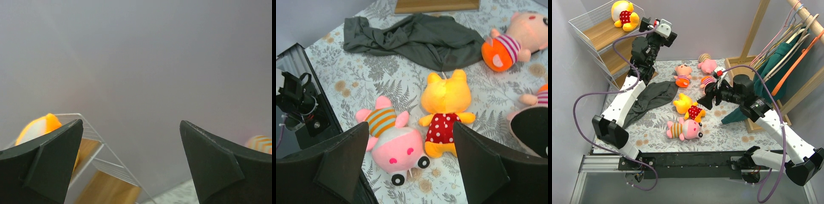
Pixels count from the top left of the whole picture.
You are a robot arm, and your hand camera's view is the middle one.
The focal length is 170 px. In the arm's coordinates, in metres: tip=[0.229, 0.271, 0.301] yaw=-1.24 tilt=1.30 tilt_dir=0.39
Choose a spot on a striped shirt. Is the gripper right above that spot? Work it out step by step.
Striped shirt: pixel (382, 120)
Spot straight below the gripper: (435, 157)
Gap right in the picture ≈ -0.116 m
Gap up in the picture ≈ 0.080 m
Picture right, in the arm's axes = (cos(yaw), sin(yaw)) = (cos(-1.24), sin(-1.24)) = (0.325, -0.946)
Picture up, in the arm's axes = (-sin(yaw), cos(yaw)) = (0.946, 0.325)
Move = gap right × picture right + gap up × picture up = -0.116 × (0.325, -0.946) + 0.080 × (0.946, 0.325) = (0.038, 0.136) m
Goal = tip + move = (0.229, 0.271) + (0.038, 0.136) = (0.267, 0.407) m
Length of the move = √(0.038² + 0.136²) = 0.141 m
Lined up (within 0.02 m)? 0.141 ≥ 0.02, so no
